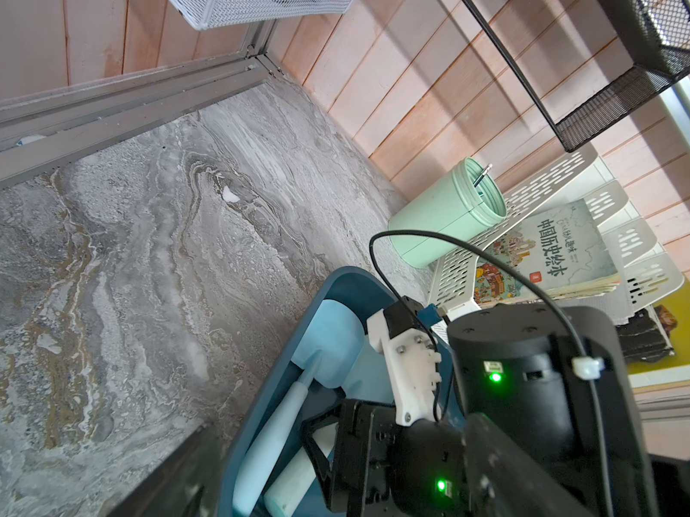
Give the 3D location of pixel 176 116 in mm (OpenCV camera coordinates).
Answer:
(-201, -158, 348)

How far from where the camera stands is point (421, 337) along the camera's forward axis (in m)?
0.21

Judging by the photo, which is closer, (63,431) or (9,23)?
(63,431)

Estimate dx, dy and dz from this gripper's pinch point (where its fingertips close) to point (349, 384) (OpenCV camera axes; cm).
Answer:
(0.5, 7.6, 21.8)

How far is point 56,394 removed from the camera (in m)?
0.19

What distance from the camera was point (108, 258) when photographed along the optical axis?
0.789ft

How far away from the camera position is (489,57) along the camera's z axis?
46.6 centimetres

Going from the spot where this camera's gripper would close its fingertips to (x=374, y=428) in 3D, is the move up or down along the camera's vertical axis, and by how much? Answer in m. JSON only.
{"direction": "down", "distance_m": 0.047}

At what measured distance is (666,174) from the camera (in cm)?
47.5

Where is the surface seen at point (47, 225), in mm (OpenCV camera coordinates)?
(-233, -24, 225)

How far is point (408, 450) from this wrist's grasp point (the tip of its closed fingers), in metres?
0.11

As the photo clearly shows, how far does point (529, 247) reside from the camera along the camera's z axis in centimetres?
46.0

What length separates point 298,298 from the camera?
0.34 metres

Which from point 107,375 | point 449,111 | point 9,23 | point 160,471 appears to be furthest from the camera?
point 449,111

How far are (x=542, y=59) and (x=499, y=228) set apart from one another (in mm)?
246

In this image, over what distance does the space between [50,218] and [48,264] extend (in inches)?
1.49

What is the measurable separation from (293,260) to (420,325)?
0.19 m

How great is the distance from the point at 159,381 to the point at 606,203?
610 mm

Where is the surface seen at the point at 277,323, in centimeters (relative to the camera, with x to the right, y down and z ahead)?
(-7.2, 6.5, 30.5)

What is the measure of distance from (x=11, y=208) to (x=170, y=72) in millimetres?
275

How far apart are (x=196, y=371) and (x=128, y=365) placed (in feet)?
0.16

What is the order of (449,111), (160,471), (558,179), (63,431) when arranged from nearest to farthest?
(160,471) → (63,431) → (558,179) → (449,111)

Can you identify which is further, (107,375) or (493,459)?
(107,375)

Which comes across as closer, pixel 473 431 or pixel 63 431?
pixel 473 431

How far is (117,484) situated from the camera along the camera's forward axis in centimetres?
18.7

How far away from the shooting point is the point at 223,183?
0.34 meters

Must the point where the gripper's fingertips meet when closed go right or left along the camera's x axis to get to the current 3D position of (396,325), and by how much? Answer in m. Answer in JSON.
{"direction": "right", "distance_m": 0.039}
